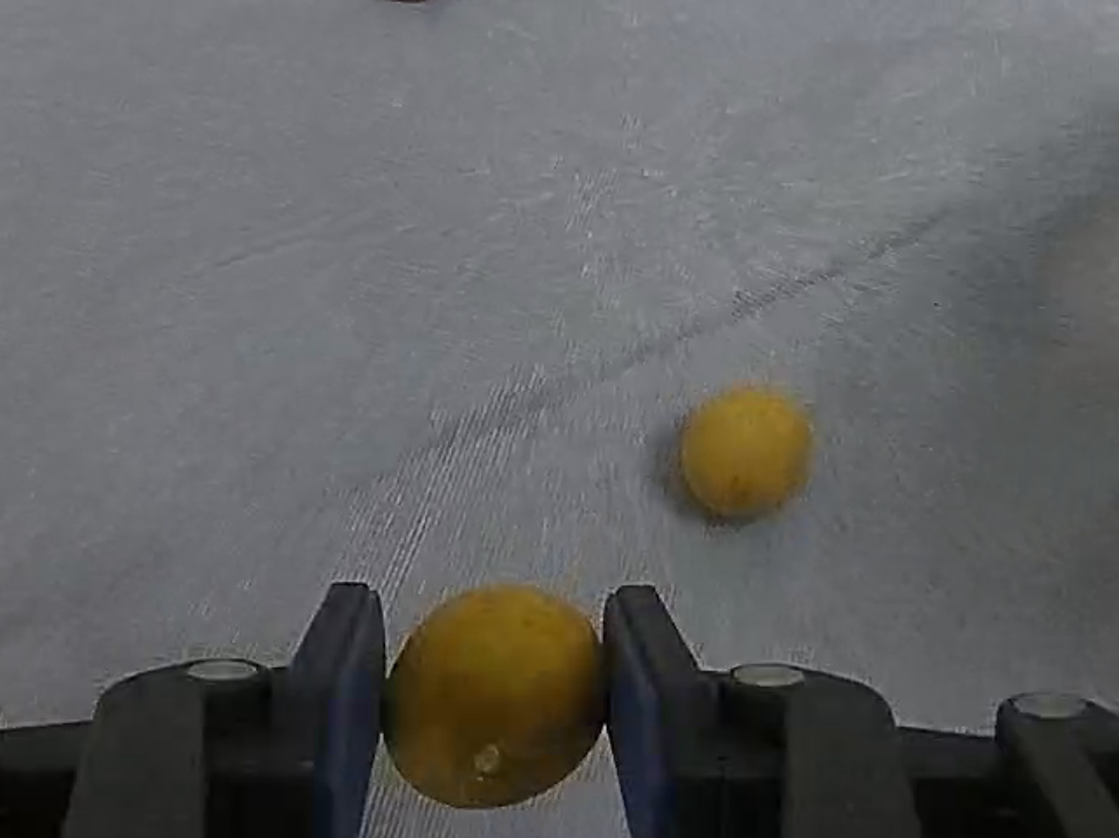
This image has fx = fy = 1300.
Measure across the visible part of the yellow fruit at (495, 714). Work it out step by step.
True size ~ 2.4 cm
Opposite edges: (495, 584), (495, 807)
Apparent size = 807 - 584 = 223 px
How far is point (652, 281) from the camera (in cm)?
27.8
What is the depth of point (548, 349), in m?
0.268
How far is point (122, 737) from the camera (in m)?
0.089
